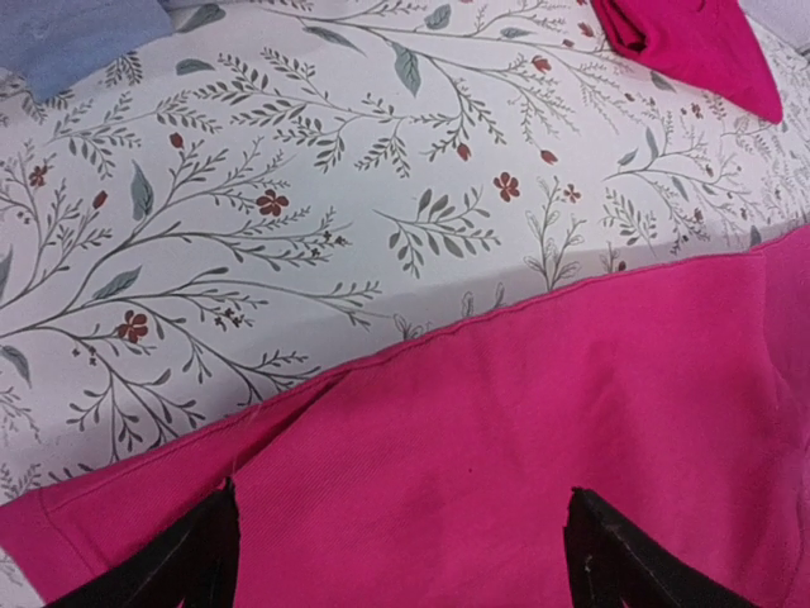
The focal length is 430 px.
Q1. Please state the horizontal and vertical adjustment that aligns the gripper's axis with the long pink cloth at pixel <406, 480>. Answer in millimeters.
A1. Right: 2 millimeters and down: 64 millimeters

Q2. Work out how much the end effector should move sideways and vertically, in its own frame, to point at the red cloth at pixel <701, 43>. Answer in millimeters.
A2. Right: 264 millimeters and up: 173 millimeters

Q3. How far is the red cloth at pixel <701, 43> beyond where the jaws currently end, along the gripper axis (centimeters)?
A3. 28.0 centimeters

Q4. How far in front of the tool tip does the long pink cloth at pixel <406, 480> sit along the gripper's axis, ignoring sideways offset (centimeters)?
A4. 6.6 centimeters

